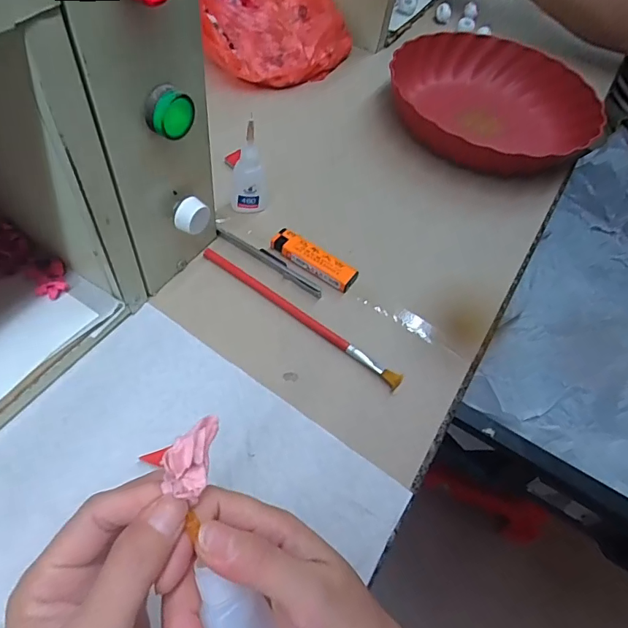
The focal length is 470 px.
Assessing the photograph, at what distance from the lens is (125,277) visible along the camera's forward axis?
33.7 centimetres

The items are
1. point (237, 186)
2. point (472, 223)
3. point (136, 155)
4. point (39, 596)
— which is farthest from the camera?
point (472, 223)

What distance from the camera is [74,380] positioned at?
0.33 meters

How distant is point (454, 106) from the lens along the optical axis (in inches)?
23.24

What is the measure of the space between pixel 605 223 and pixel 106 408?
0.83 m

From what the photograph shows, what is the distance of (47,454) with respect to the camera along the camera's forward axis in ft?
0.99

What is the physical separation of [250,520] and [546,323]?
2.075 ft

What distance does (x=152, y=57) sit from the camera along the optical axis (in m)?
0.26

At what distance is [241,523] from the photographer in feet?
0.66

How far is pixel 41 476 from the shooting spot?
11.62 inches

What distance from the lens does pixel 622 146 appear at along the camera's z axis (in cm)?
72.7

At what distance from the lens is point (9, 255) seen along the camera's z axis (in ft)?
1.15

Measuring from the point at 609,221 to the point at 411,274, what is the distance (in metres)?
0.53

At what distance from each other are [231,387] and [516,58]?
564mm

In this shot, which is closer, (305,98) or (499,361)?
(305,98)

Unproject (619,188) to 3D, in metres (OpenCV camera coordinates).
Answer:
(0.487, -0.201, 0.742)

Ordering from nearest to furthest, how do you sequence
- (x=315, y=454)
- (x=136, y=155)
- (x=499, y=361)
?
(x=136, y=155) < (x=315, y=454) < (x=499, y=361)

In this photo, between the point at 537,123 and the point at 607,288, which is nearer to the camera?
the point at 537,123

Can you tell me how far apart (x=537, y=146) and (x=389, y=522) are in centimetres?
47.3

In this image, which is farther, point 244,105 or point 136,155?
point 244,105

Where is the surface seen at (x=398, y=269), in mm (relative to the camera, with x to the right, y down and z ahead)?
(86, -45, 476)

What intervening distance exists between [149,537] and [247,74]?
1.679 ft

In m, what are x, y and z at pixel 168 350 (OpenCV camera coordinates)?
(-0.110, 0.027, 0.351)
